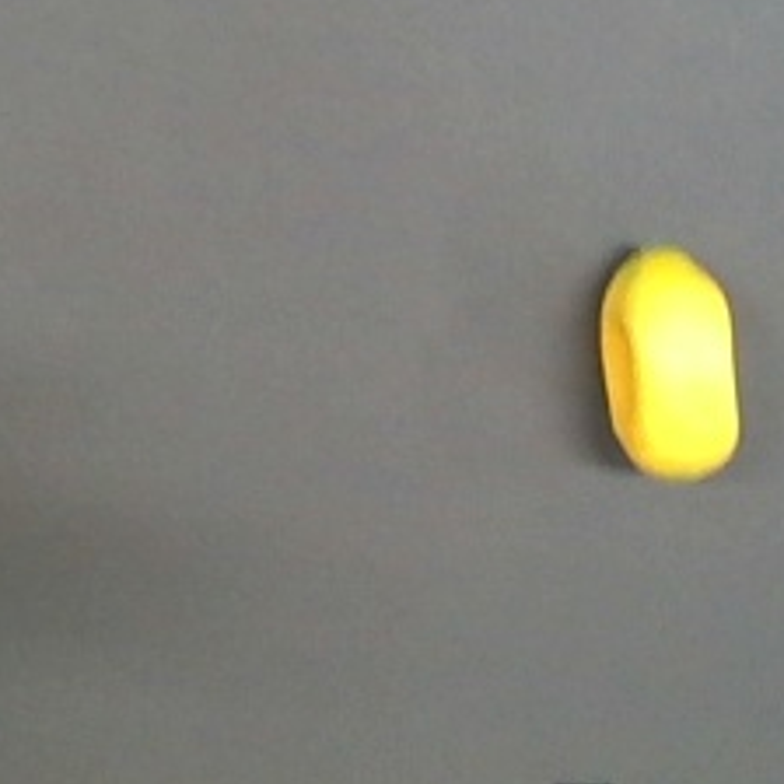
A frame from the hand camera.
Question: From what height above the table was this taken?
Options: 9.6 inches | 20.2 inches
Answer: 20.2 inches

